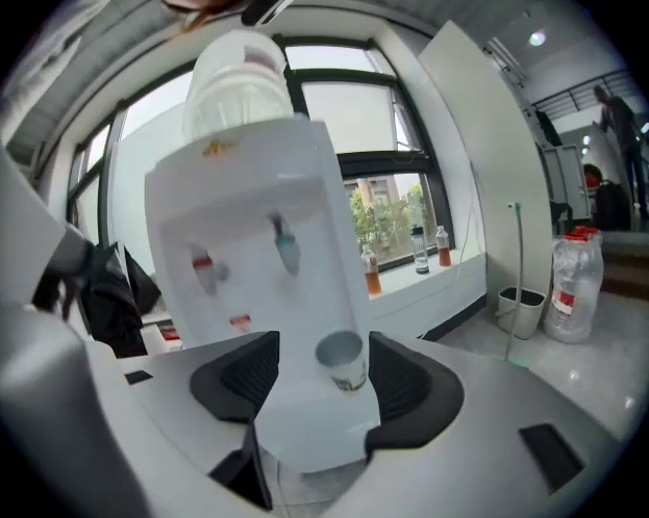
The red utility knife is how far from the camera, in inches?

Red utility knife not visible

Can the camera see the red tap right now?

Yes

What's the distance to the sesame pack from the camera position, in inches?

No sesame pack visible

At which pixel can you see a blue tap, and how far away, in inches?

[286, 247], 6.9 inches

